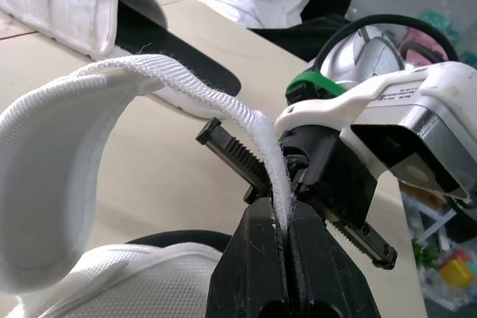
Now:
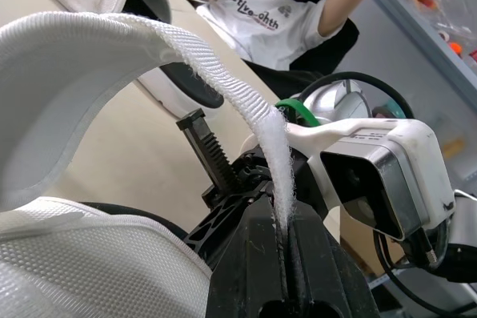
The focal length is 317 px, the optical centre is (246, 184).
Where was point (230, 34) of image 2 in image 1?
[231, 3]
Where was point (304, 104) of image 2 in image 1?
[321, 72]
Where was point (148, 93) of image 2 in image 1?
[166, 102]
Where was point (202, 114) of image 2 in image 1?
[218, 122]
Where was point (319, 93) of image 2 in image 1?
[335, 53]
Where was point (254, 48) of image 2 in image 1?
[260, 10]
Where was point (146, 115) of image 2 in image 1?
[171, 126]
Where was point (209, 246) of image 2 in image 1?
hidden
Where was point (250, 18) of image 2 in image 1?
out of view
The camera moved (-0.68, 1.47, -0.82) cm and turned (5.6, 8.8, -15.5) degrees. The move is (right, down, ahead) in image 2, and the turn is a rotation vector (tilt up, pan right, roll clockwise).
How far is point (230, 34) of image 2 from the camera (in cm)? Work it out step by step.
Match in image 1: (231, 3)
Lens distortion: small
Without the rotation = (231, 3) rotated by (-5.6, -8.8, 15.5) degrees = (227, 37)
Disparity in x = 227 - 230 = -3 px, too small to triangulate
Depth by eye: about 97.8 cm
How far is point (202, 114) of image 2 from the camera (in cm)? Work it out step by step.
Match in image 1: (218, 122)
Lens distortion: small
Without the rotation = (218, 122) rotated by (-5.6, -8.8, 15.5) degrees = (183, 141)
Disparity in y = 141 - 114 = 27 px
Pixels from centre = 141 - 184 = -43 px
Depth = (focal length * move down - pixels from centre * move ahead) / disparity = (317 * 1.47 - (-43) * (-0.82)) / 27 = (465.99 - 35.26) / 27 = 430.73 / 27 = 16.0 cm
